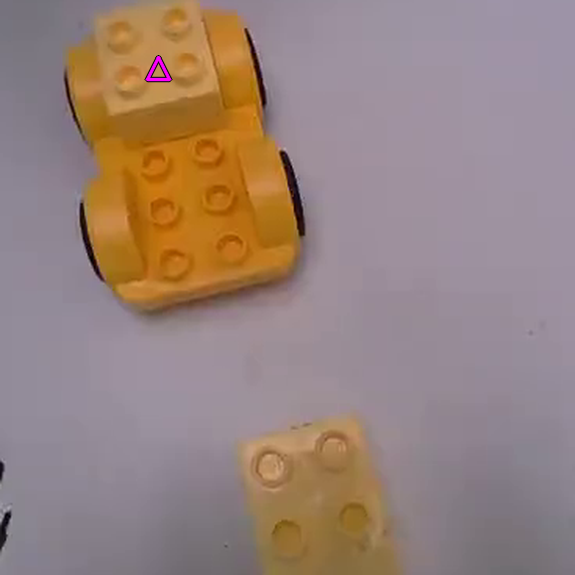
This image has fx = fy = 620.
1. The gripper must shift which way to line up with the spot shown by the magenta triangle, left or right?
Left.
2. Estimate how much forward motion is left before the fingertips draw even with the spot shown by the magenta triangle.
10.8 cm.
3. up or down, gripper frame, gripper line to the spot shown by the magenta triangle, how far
4.3 cm up.
